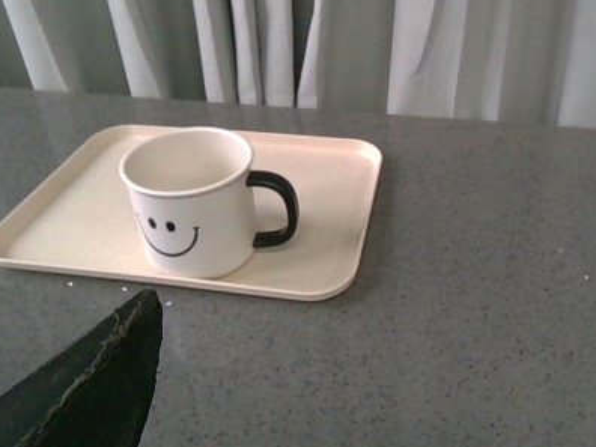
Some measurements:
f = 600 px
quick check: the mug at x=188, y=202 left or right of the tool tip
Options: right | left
left
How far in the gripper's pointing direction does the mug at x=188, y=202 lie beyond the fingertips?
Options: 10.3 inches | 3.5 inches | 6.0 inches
10.3 inches
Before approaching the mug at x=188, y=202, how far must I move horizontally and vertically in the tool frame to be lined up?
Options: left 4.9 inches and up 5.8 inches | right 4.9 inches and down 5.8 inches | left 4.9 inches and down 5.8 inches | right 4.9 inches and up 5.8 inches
left 4.9 inches and down 5.8 inches
